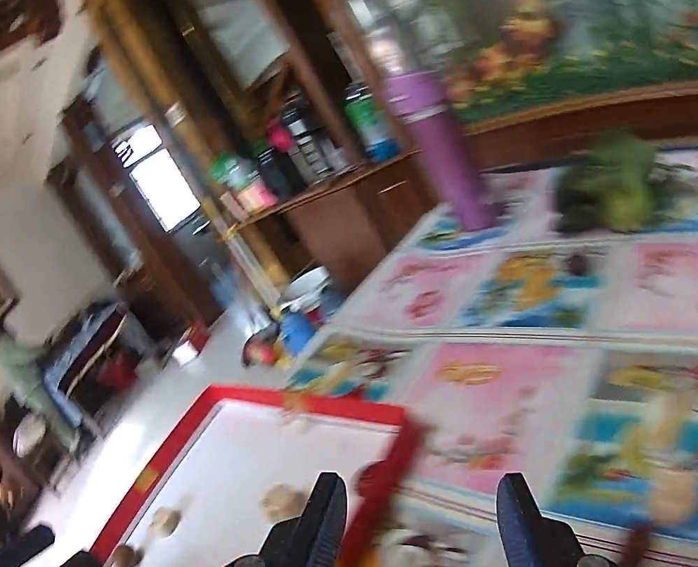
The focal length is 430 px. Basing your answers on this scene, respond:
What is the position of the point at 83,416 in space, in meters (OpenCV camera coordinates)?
(-2.330, 0.982, 3.101)

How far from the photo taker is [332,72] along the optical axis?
5.211ft

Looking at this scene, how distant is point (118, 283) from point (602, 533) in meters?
4.76

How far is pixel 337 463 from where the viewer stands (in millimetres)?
297

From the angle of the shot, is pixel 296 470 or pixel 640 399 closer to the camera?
pixel 640 399

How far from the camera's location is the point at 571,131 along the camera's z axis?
3.629ft

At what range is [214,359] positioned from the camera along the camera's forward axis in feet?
9.83

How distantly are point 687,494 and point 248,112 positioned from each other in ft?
7.82

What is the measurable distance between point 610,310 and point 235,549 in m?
0.34

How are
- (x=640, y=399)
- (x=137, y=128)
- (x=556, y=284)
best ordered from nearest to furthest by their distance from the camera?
(x=640, y=399) < (x=556, y=284) < (x=137, y=128)

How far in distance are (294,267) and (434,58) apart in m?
1.34

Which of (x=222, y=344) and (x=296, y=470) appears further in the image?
(x=222, y=344)

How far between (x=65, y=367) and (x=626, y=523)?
154.20 inches

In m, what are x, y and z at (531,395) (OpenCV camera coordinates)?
(0.121, 0.073, 0.262)

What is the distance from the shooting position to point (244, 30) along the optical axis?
14.633ft

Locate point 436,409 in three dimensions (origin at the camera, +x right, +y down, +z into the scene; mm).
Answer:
(63, 91, 302)

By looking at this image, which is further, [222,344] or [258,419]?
[222,344]

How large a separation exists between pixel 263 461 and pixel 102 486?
2866 mm

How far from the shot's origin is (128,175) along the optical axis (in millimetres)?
3413

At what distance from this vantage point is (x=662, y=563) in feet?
0.41

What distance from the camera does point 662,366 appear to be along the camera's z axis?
0.22 meters

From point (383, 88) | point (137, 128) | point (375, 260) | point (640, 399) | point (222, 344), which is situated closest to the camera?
point (640, 399)

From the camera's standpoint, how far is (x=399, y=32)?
134.1 centimetres
